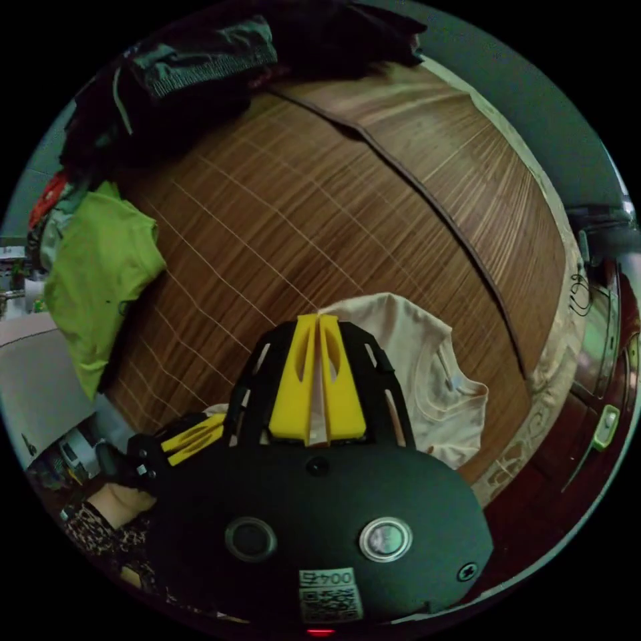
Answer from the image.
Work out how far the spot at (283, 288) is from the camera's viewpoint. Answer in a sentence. The distance from the camera to the spot at (283, 288) is 22.5 centimetres.
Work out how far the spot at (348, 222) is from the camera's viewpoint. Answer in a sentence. The distance from the camera to the spot at (348, 222) is 21.8 centimetres.
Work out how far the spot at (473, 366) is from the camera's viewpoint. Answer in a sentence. The distance from the camera to the spot at (473, 366) is 26.7 centimetres.
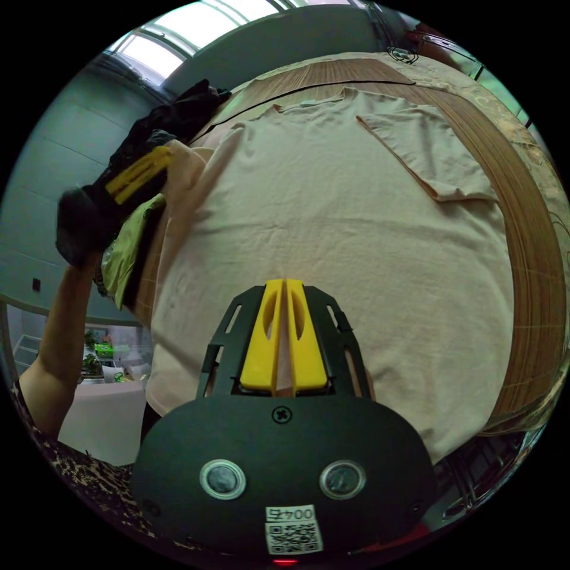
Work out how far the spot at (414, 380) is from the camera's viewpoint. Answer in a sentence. The distance from the camera to the spot at (414, 380) is 10.0 centimetres.
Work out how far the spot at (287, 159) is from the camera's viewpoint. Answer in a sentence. The distance from the camera to the spot at (287, 159) is 20.9 centimetres.
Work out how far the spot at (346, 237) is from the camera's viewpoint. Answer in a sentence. The distance from the camera to the spot at (346, 237) is 15.1 centimetres.
